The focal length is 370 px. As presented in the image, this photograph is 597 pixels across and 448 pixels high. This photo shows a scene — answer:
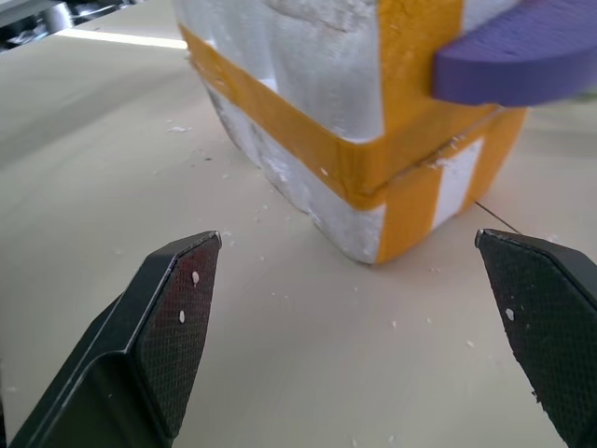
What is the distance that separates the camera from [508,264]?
0.088 meters

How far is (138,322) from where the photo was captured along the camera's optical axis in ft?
0.202

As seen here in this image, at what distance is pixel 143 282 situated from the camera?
70mm

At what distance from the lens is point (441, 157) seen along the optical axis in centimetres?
22.1

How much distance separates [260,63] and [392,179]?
10.4 centimetres

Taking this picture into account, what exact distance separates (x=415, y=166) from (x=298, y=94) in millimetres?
78

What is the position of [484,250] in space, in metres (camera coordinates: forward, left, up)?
(0.102, -0.053, -0.008)

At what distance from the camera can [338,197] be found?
0.760 feet

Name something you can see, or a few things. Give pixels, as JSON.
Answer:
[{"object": "box", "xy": [318, 74]}]

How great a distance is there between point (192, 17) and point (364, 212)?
19.5 cm

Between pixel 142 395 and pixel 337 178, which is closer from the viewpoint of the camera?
pixel 142 395

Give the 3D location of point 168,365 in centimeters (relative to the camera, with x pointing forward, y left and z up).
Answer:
(6.8, 2.3, -2.6)

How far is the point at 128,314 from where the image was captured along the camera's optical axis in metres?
0.063

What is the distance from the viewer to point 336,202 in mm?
237

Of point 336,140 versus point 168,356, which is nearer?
point 168,356

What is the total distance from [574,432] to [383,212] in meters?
0.165

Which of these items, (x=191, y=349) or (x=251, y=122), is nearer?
(x=191, y=349)

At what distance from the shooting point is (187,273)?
79mm
